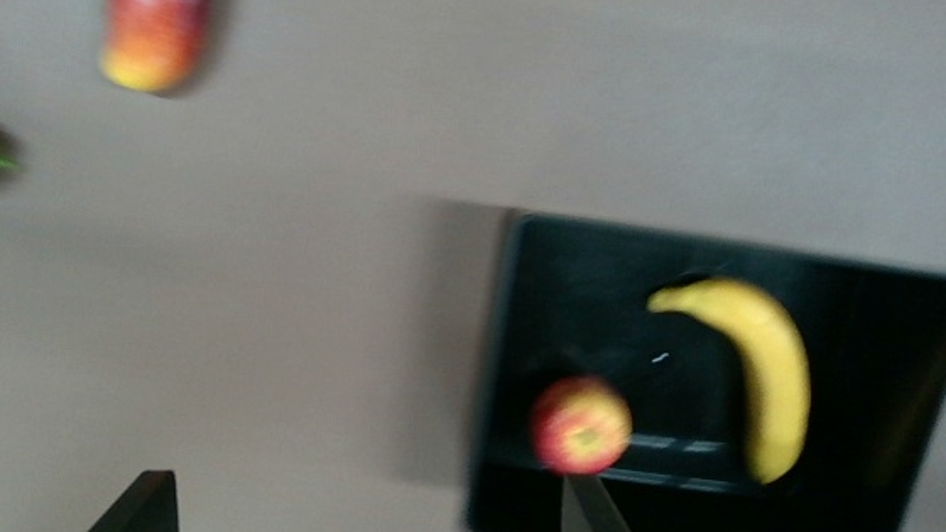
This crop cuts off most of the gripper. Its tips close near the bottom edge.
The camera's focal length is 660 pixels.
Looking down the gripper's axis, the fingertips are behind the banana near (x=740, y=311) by 0.338 m.
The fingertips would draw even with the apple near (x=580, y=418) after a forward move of 0.316 m.
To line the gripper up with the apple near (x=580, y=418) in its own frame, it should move 0.136 m right and 0.083 m down.
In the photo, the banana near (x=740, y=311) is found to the right of the gripper.
